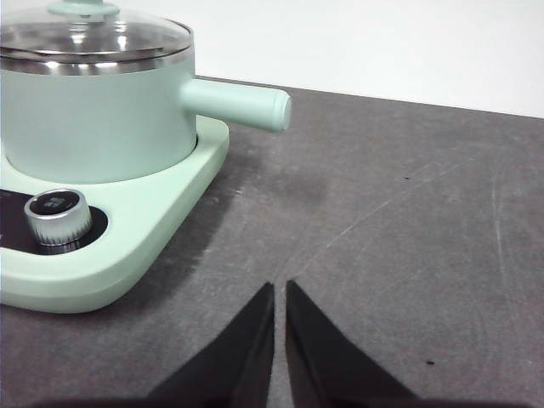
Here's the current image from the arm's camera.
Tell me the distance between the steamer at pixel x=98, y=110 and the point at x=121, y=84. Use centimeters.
About 2.3cm, straight-line.
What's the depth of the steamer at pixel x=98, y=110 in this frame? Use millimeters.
256mm, roughly.
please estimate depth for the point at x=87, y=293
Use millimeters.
I'd say 216mm.
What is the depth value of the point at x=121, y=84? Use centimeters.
Looks like 25.5cm.
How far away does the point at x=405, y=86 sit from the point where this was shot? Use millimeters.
It's about 676mm away.
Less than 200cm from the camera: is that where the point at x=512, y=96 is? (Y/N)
Y
